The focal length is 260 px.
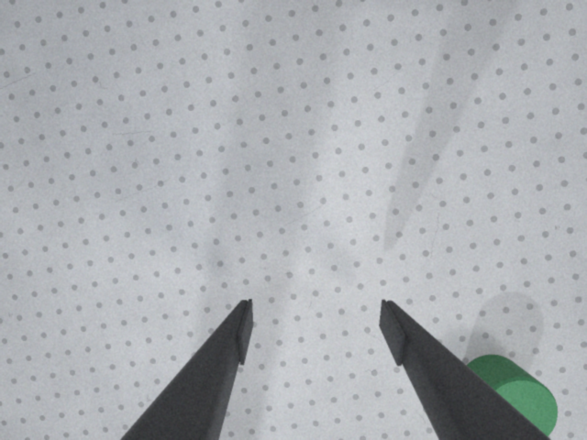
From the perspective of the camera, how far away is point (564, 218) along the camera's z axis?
14.3 centimetres

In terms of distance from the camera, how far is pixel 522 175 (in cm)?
14.3

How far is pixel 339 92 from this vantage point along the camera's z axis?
14.5 cm

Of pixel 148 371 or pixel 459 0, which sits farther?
pixel 148 371

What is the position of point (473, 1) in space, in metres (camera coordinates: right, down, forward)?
(0.095, -0.115, 0.139)

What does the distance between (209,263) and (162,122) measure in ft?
0.279

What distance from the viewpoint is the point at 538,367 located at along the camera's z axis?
0.486 ft

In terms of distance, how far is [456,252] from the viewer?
0.147 meters

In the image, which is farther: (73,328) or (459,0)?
(73,328)

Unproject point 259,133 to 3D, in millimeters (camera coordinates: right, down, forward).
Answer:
(-19, -49, 148)

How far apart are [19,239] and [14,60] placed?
0.343ft

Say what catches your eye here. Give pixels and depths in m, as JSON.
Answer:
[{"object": "cylinder", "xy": [518, 390], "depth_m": 0.128}]

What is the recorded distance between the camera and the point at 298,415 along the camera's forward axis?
0.156 metres

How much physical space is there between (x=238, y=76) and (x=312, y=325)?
14.8 centimetres

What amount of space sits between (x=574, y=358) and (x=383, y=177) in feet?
0.483

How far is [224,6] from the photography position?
145 mm

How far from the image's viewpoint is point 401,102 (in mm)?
143
